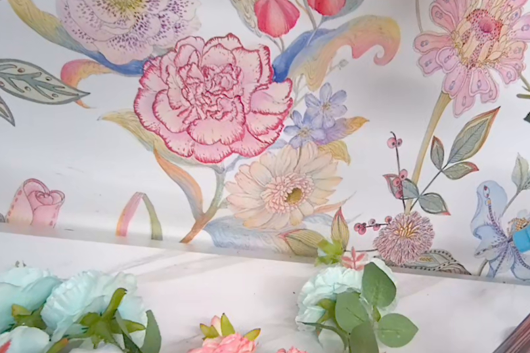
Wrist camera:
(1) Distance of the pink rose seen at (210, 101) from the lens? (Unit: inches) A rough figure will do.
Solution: 18 inches
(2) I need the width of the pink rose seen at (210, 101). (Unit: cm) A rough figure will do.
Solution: 15 centimetres
